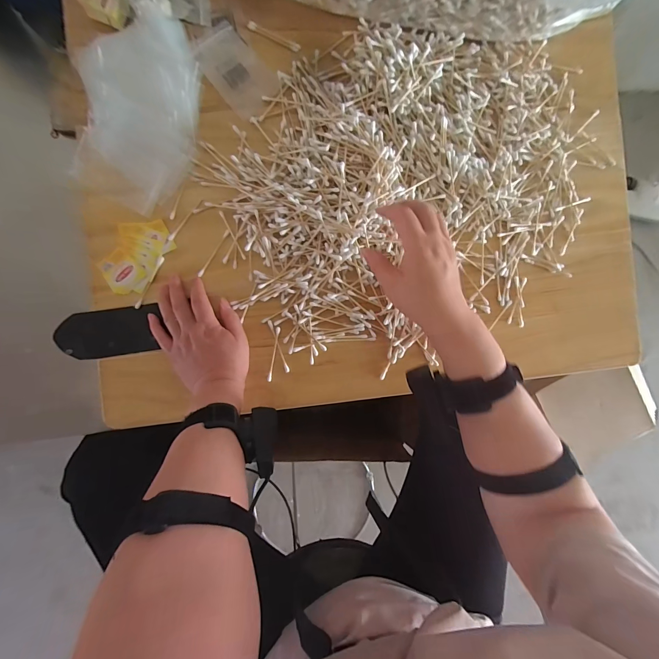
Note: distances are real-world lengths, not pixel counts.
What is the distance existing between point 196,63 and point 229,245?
0.222 meters

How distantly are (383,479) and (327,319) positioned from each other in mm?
712

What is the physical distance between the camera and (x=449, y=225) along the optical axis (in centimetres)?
45.5

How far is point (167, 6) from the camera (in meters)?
0.399

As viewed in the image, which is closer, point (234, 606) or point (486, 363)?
point (234, 606)

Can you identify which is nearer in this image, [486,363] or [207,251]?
[486,363]

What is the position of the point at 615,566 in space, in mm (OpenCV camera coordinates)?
(201, 167, 228)

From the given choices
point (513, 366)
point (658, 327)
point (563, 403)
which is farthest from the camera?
point (658, 327)

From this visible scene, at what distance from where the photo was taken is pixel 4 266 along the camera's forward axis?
0.574 meters

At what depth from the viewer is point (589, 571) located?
238mm

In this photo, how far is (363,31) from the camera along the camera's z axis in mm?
436

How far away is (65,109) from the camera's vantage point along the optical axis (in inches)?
17.58

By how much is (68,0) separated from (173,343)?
1.476ft

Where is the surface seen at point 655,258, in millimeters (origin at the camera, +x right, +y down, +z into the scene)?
(1063, -232, 1047)

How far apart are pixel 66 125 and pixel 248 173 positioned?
0.277 metres

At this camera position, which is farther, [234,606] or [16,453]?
[16,453]

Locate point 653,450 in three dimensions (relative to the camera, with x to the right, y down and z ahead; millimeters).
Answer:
(992, 371, 987)

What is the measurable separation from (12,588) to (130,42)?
163.9 centimetres

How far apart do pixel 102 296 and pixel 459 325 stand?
433mm

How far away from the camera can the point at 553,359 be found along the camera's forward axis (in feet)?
1.572

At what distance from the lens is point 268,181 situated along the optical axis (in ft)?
1.339

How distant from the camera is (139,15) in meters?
0.397

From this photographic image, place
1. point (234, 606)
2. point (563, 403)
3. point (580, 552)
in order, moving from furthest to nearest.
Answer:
point (563, 403), point (580, 552), point (234, 606)
